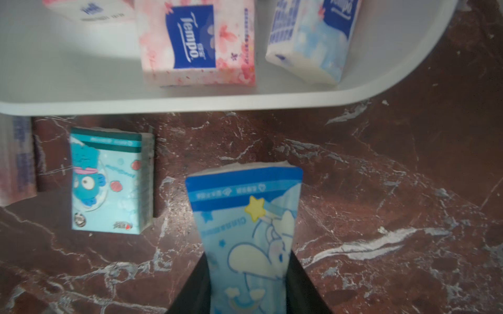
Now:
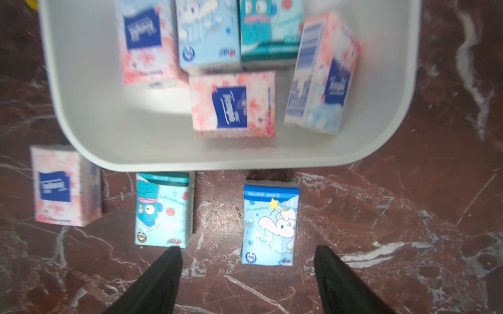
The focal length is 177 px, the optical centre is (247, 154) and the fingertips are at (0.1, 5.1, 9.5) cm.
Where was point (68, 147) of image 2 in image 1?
out of view
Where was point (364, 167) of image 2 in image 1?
[370, 132]
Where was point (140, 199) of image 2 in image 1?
[75, 169]
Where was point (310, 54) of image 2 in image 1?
out of view
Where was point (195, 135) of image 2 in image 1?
[146, 79]
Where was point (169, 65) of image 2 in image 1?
out of view
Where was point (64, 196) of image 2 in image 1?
out of view
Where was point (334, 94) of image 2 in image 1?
[337, 14]
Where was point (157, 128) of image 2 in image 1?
[101, 78]
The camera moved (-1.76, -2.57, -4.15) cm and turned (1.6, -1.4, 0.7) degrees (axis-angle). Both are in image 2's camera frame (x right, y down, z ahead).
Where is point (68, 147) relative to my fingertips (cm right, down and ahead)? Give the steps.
Match in image 1: out of view, so can't triangulate
Depth by eye ≈ 18.2 cm
Right of the camera = (x - centre x) * depth / focal length = (68 - 247) * 18.2 / 177 = -18.4 cm
Down from the camera = (y - centre y) * depth / focal length = (147 - 154) * 18.2 / 177 = -0.7 cm
Offset = (right, down, depth) - fingertips = (-18.4, -0.7, 18.2) - (0.1, 5.1, 9.5) = (-18.5, -5.8, 8.7) cm
If I closed now, would that point be between the fingertips? no
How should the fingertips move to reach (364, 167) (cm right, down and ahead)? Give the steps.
Match in image 1: (370, 132)
Lens distortion: small, but non-square pixels can throw off triangulation
Depth by eye ≈ 18.2 cm
Right of the camera ≈ 12.1 cm
Down from the camera ≈ 1.2 cm
Offset = (right, down, depth) - fingertips = (12.1, 1.2, 18.2) - (0.1, 5.1, 9.5) = (12.0, -3.9, 8.7) cm
If I closed now, would that point be between the fingertips? no
